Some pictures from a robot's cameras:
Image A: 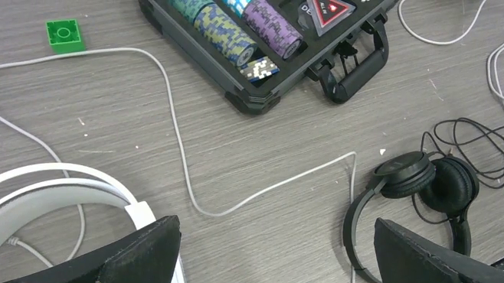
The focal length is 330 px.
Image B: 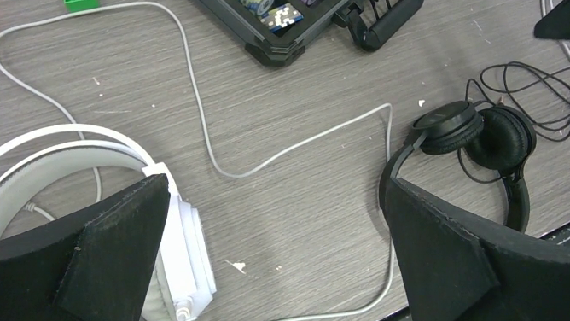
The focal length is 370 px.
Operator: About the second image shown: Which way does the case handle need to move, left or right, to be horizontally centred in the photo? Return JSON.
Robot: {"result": "left"}
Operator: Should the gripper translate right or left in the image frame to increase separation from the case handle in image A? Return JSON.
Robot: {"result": "left"}
